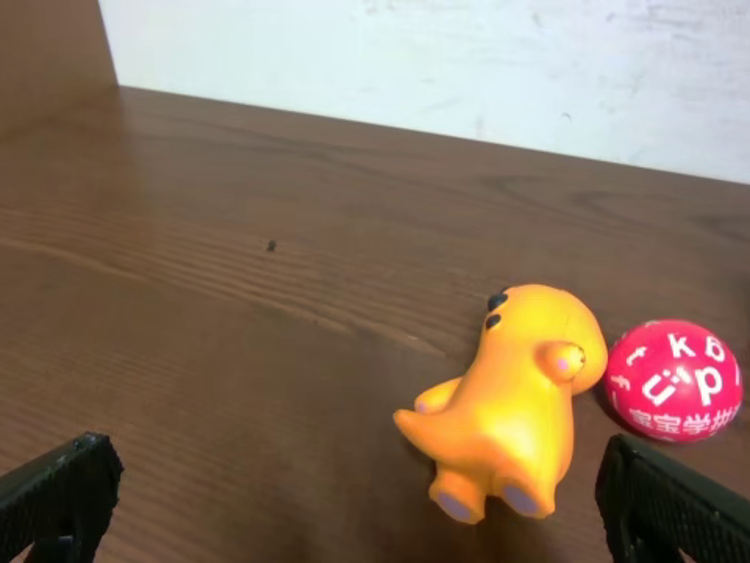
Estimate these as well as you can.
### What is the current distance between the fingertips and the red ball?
Roughly 219 millimetres.

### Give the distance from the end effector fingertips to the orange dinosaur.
Estimated at 131 millimetres.

